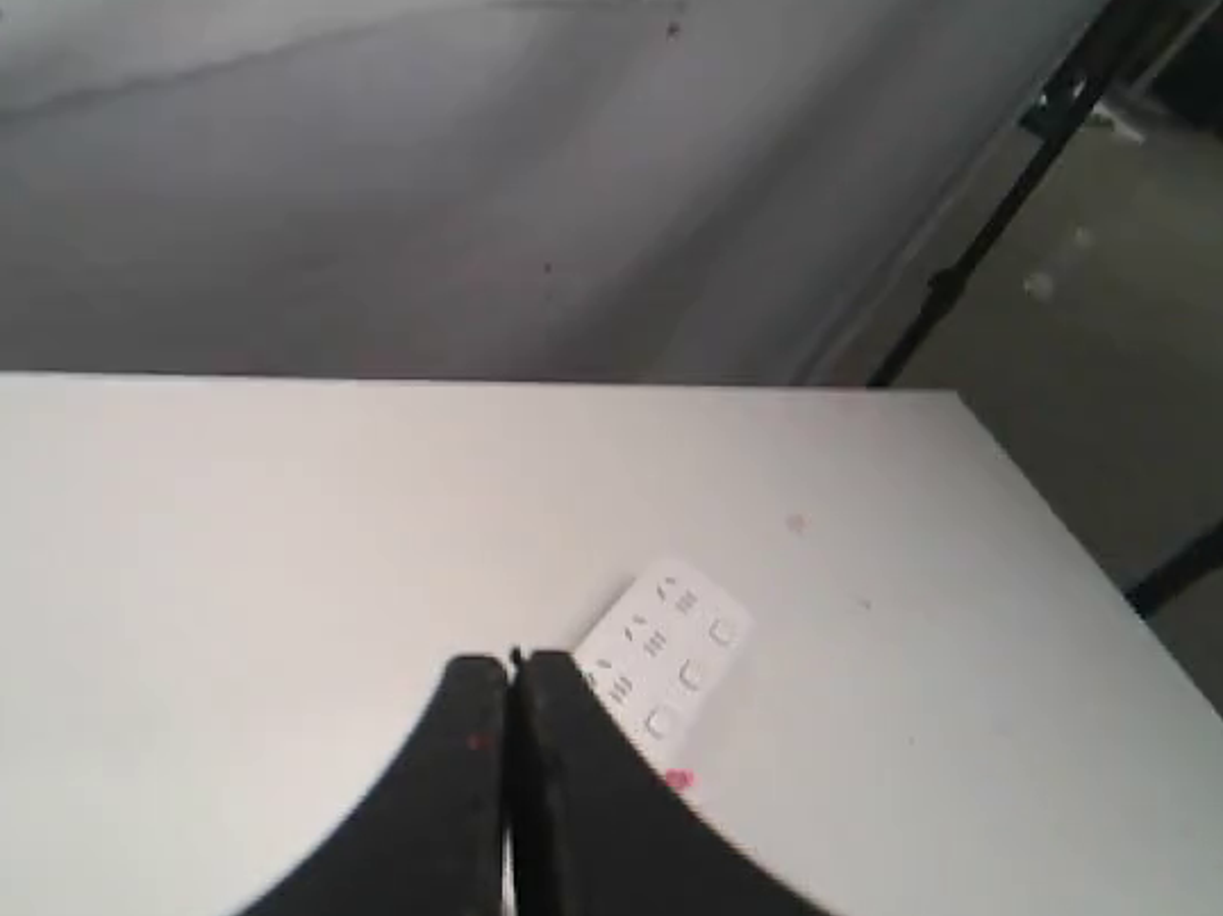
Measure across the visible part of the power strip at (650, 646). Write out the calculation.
Real size ≈ 7.3 cm
Endpoints: (608, 611), (708, 694)
Size in the image = sqrt((708 - 608)^2 + (694 - 611)^2) = 130 px
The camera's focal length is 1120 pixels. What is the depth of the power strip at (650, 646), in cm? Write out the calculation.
Distance = focal length * real size / size in the image = 1120 * 7.3 / 130 = 62.9 cm
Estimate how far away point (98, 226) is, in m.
0.983
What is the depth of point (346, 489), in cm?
68.6
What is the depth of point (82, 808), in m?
0.488
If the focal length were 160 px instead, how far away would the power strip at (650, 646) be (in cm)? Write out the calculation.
Distance = focal length * real size / size in the image = 160 * 7.3 / 130 = 9.0 cm
